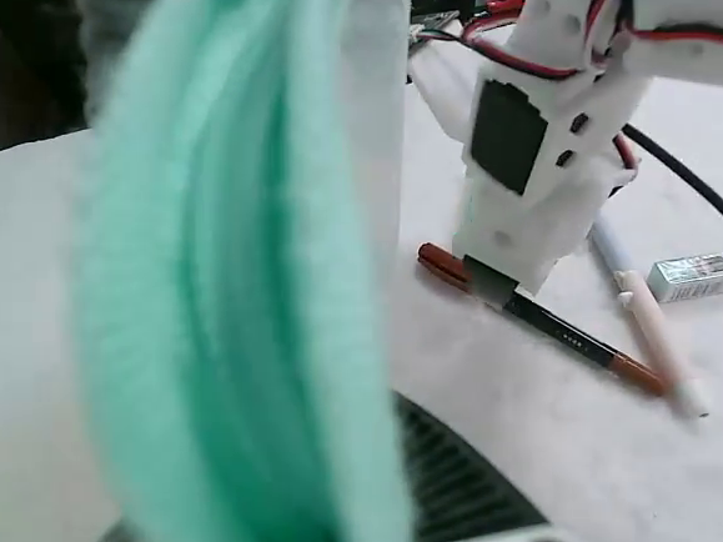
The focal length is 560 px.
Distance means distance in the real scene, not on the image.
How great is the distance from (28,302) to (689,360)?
1.161ft

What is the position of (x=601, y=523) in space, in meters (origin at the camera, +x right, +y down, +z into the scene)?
(0.094, 0.099, 0.221)

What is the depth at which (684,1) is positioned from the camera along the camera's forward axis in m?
0.119

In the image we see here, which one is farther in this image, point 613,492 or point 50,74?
point 50,74

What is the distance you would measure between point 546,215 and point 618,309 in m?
0.126

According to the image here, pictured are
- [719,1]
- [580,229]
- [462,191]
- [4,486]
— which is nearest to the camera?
[719,1]

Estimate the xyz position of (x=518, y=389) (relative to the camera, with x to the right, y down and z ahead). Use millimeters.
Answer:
(74, 55, 264)

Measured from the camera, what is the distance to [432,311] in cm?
29.8

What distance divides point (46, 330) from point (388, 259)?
194 mm

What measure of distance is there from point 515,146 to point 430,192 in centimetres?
19.0

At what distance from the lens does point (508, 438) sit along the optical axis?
0.815 feet

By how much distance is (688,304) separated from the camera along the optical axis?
286mm

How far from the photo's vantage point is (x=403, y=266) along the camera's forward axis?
12.63 inches

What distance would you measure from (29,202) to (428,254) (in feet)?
0.910

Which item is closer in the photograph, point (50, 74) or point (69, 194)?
point (69, 194)

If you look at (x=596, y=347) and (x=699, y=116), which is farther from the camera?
(x=699, y=116)

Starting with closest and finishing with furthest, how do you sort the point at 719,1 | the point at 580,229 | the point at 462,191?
the point at 719,1, the point at 580,229, the point at 462,191

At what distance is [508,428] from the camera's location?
251mm

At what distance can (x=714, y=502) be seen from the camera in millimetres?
222

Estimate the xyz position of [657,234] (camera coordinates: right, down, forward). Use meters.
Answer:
(0.169, -0.021, 0.319)

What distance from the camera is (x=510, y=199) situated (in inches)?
7.42

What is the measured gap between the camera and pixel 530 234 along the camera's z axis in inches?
7.75

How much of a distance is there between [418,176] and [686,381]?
0.195m
